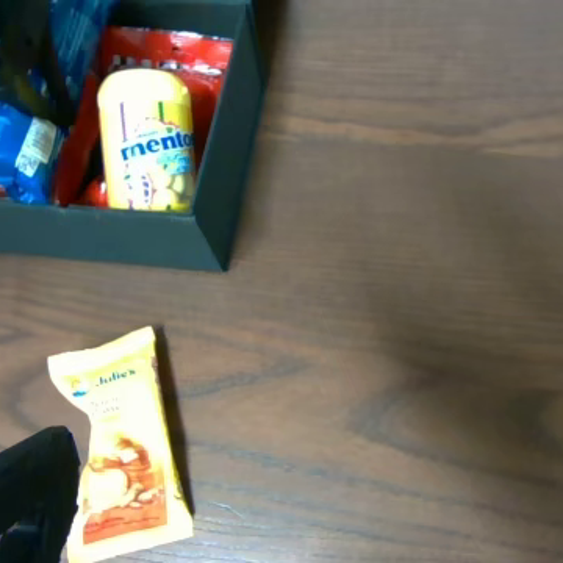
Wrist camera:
For the yellow packet located at 135,516, what's the left/right correction for the gripper?
Options: right 102 millimeters | left 102 millimeters
left 102 millimeters
Is the gripper going to be short of the yellow packet located at 135,516 even after moving 60 millimeters in the direction it points?
Options: Yes | No
Yes
